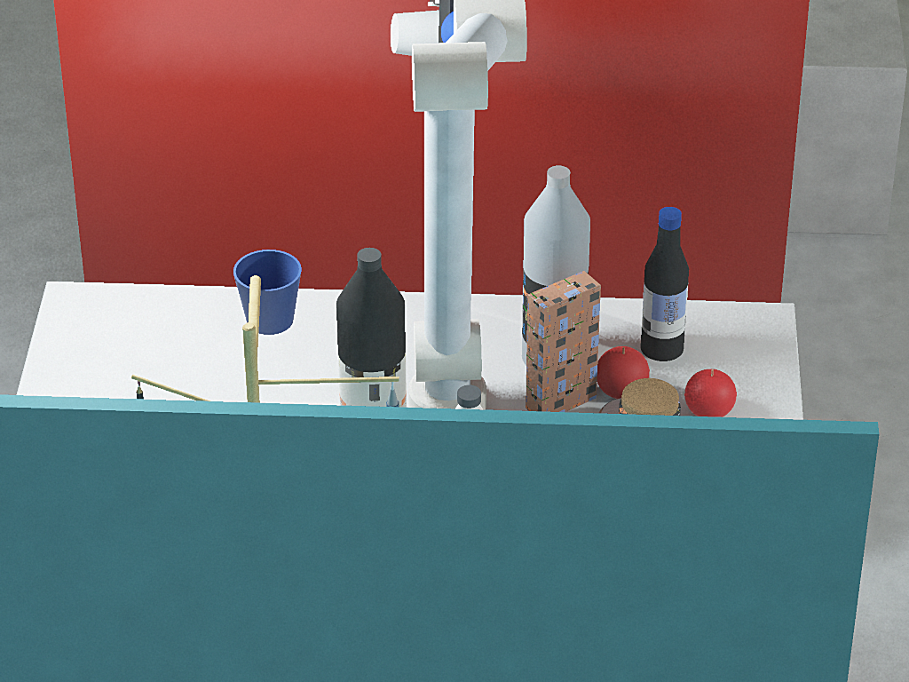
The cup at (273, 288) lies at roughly 3.49m from the camera.
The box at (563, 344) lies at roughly 3.60m from the camera.
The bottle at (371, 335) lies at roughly 3.46m from the camera.
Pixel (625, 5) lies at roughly 3.90m from the camera.
